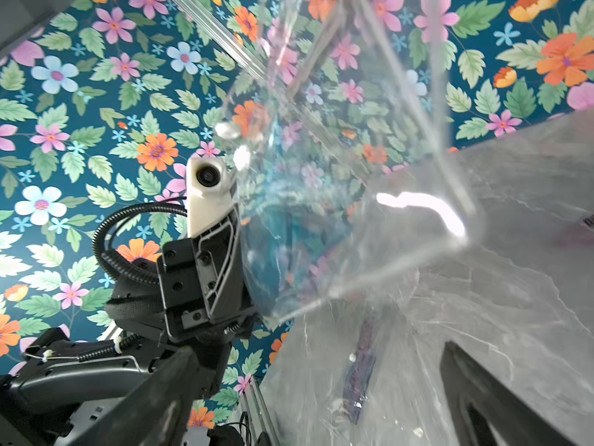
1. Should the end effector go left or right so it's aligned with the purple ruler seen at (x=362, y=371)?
right
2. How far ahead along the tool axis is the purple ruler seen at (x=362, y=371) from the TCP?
22.3 cm
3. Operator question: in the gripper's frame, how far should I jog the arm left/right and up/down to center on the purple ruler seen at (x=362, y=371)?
8.7 cm to the right / 34.3 cm down
